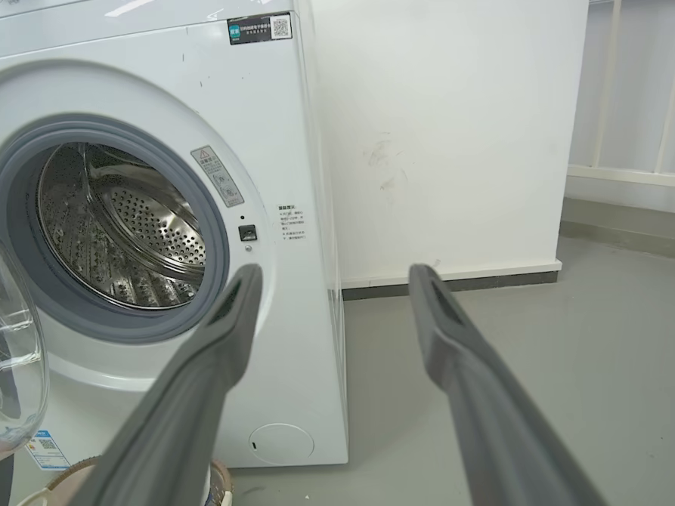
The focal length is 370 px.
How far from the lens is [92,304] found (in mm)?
601

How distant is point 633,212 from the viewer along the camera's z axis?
4.755 feet

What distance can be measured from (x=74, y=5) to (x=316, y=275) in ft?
1.317

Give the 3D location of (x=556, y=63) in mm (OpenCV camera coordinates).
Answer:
(539, -468, 926)

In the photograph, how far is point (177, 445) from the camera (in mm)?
65

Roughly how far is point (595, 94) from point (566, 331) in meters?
0.903

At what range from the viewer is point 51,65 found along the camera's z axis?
0.407m

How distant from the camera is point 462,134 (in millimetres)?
1004

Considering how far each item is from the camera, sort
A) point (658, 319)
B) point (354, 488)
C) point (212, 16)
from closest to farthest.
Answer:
1. point (212, 16)
2. point (354, 488)
3. point (658, 319)

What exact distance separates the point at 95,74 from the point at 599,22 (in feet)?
4.962

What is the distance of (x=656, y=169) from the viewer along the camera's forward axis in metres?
1.336

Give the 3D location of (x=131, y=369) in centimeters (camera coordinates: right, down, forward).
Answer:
(-33.6, 19.0, 59.5)

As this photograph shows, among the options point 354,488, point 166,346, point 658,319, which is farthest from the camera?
point 658,319

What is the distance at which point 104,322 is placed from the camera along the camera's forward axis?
1.894 ft

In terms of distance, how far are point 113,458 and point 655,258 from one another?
1.606 meters

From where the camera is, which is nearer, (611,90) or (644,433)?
(644,433)

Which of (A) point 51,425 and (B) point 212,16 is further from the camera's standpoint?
(A) point 51,425

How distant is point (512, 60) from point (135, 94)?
2.888 ft

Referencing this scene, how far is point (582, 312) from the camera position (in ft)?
3.394

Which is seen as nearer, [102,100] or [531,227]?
[102,100]

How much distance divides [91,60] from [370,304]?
0.938 meters

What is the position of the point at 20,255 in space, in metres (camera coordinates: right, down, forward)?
(-0.466, 0.004, 0.528)

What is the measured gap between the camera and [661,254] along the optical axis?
1265 millimetres
